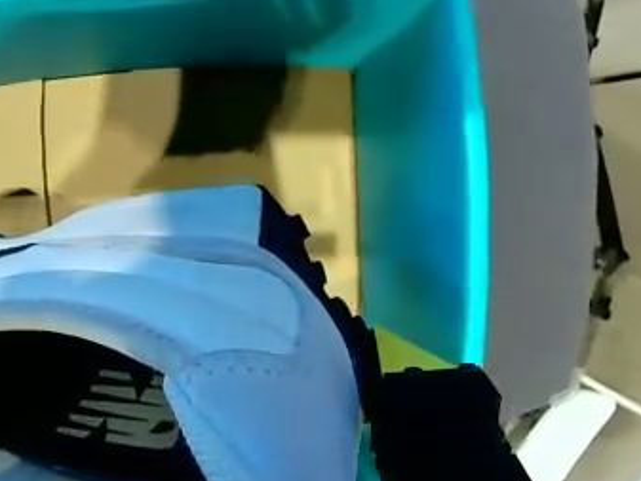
1. Guess how far point 339,126 is from the lens. [metres]
0.252 m.
2. From the camera, how far is point 139,14? [metres]
0.133 m.
3. Find the depth of point 172,189. [metres]
0.240 m.
4. Distance from point 430,200 to point 339,126? [metres]
0.115 m.
5. Tell me by how much point 69,94 is farther from the camera than point 430,200. [metres]
0.055 m.
6. Compute the depth of point 407,97 in camera coordinates. [metres]
0.168 m.
7. Tell me the distance from the viewpoint to point 402,191. [metres]
0.189 m.
